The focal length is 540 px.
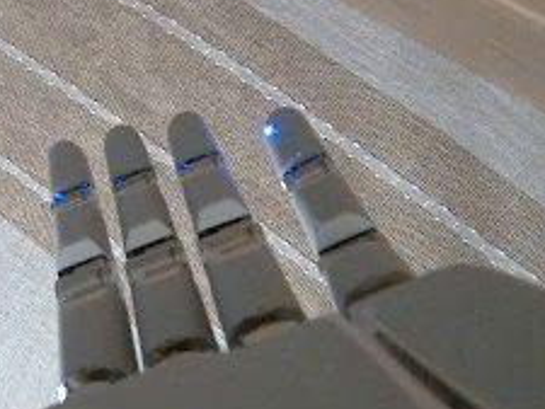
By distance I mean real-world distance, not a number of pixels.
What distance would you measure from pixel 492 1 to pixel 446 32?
0.318 ft

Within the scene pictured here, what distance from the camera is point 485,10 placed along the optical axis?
0.428 metres

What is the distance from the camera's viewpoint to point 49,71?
56.1cm

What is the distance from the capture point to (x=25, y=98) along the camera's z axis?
22.15 inches

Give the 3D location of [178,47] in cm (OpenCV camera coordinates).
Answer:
(-9.7, -14.9, 56.0)

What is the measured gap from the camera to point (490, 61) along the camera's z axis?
51.5cm

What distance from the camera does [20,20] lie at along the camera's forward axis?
55.7cm

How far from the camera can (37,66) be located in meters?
0.561

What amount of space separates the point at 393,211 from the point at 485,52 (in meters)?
0.143

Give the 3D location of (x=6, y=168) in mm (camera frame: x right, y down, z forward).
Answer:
(-301, -41, 569)

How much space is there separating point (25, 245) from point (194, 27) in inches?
11.38

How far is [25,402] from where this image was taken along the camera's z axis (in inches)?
23.11

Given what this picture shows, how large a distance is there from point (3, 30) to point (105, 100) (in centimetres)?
14.6

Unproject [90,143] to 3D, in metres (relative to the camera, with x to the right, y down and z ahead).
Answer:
(-0.194, -0.062, 0.566)

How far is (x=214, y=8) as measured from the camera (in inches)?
21.98

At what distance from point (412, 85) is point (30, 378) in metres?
0.488

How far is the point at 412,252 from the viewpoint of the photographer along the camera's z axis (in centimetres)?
57.4
